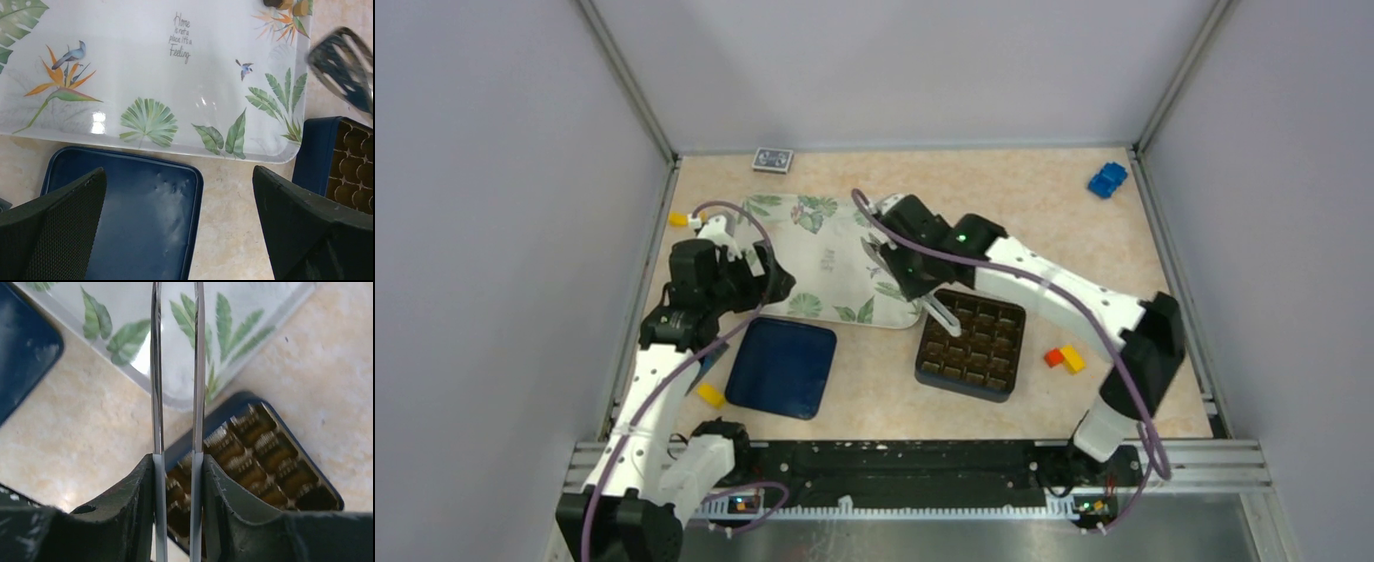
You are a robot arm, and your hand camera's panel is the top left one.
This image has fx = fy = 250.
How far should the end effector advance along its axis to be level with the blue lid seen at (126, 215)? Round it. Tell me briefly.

The blue lid seen at (126, 215) is 4 cm ahead.

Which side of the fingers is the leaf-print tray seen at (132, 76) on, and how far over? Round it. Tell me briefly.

6 cm left or so.

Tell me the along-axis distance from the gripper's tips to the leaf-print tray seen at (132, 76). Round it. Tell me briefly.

Around 17 cm forward.

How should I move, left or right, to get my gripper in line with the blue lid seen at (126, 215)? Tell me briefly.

My answer: left.

